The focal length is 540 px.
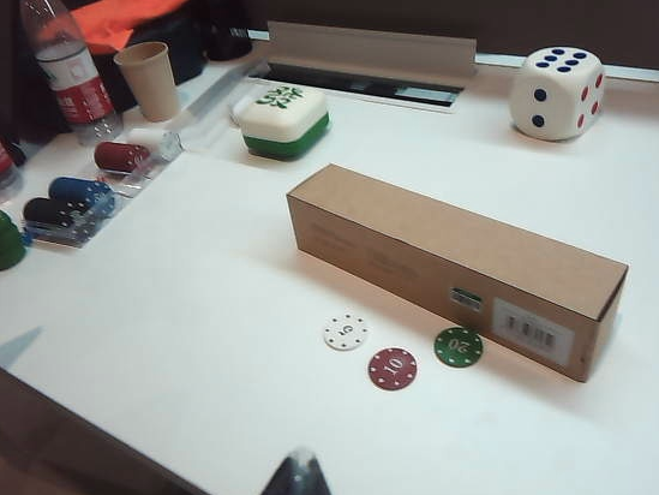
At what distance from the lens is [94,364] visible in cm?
48.3

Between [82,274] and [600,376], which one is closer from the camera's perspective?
[600,376]

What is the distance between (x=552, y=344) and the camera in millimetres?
395

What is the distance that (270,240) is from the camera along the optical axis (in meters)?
0.575

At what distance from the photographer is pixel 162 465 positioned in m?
0.400

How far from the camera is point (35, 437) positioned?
1213mm

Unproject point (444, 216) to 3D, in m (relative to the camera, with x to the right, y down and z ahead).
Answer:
(0.098, -0.026, 0.460)

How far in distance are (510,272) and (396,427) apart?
0.141 meters

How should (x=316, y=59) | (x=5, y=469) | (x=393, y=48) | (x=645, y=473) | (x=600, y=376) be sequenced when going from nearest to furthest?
(x=645, y=473) < (x=600, y=376) < (x=393, y=48) < (x=316, y=59) < (x=5, y=469)

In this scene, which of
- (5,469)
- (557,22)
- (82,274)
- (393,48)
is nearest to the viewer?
(82,274)

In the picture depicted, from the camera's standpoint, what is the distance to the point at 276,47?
938mm

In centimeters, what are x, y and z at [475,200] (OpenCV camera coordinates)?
(15.6, -5.1, 57.6)

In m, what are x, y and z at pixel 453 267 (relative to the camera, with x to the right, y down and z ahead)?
(0.096, 0.015, 0.421)

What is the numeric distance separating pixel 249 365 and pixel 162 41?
0.615 meters

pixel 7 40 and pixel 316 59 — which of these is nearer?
pixel 7 40

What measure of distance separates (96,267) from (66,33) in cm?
32.8

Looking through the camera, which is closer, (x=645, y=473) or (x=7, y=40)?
(x=645, y=473)

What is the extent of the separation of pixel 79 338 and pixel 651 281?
20.01 inches

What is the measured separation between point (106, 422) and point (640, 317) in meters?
0.433

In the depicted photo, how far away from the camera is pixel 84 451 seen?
3.841 ft

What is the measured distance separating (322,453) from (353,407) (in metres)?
0.041

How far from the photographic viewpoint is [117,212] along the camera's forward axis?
655 mm

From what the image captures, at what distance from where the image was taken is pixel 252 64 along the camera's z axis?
3.069 feet
